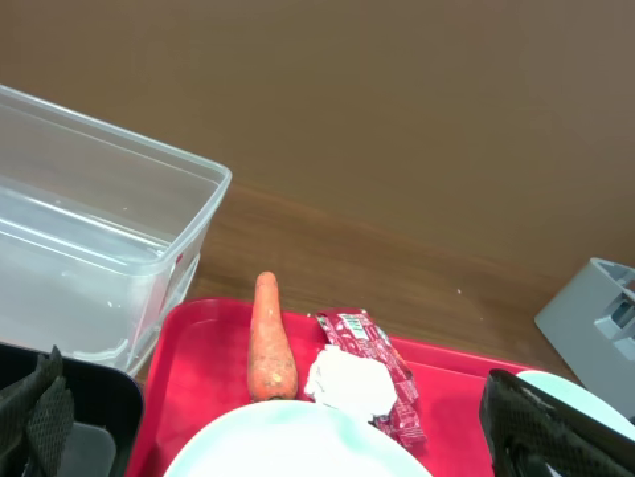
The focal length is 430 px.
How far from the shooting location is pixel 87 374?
227 millimetres

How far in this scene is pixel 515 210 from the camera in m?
0.667

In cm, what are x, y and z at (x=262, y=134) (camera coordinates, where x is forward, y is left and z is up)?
(57.6, 7.5, 14.0)

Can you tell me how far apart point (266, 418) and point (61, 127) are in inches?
11.79

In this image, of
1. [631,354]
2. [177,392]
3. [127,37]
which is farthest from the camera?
[127,37]

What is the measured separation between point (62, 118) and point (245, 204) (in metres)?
0.246

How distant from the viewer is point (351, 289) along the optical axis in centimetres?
47.6

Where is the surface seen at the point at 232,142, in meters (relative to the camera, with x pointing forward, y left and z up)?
(0.577, 0.117, 0.131)

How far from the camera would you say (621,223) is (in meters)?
0.694

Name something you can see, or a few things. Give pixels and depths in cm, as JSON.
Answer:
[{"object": "glossy red snack wrapper", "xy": [375, 347], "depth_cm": 36.4}, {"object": "crumpled white tissue", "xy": [353, 378], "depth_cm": 29.5}, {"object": "round plate", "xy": [295, 444], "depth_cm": 27.0}, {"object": "smooth tapered carrot", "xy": [271, 337], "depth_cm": 31.0}]

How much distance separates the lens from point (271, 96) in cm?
55.4

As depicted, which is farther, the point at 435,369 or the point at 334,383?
the point at 435,369

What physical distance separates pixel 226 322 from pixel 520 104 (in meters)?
0.484

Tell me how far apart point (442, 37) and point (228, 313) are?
42.6 centimetres

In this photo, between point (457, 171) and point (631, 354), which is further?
point (457, 171)

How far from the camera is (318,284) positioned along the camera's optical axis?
462 millimetres

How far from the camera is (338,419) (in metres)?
0.283

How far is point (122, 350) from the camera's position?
0.875 feet
